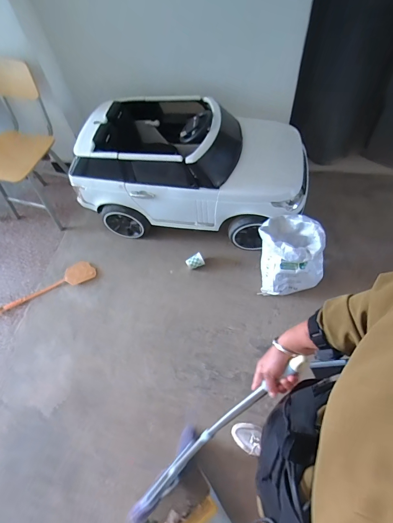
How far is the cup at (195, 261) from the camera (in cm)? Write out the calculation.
Endpoints: (187, 267), (203, 257)
Real span ≈ 9.5 cm
Apparent span = √((203 - 187)² + (267 - 257)²) = 19 px
Focal length ≈ 300 px
Distance from the camera = focal length × real span / apparent span = 300 × 9.5 / 19 = 150.0 cm
